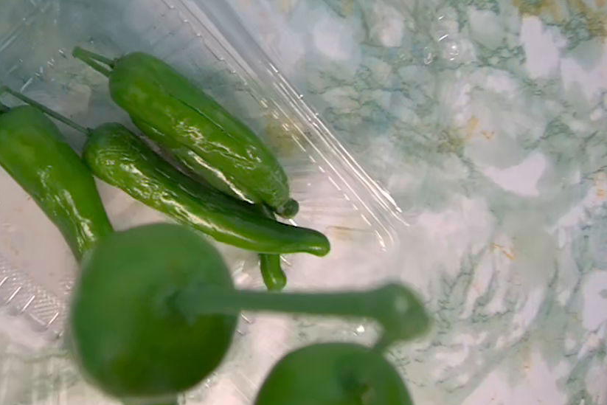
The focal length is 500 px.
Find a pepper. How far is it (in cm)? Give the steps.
Position in the image: (167, 104)
Endpoints: (168, 153), (212, 97)
Size in the image = √((212 - 168)² + (153 - 97)²) = 71 px
Physical size ≈ 2.7 cm
Depth = focal length · physical size / size in the image = 500 · 2.7 / 71 = 19.0 cm
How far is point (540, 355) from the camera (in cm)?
36.3
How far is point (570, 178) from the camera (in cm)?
38.1
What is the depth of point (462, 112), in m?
0.314
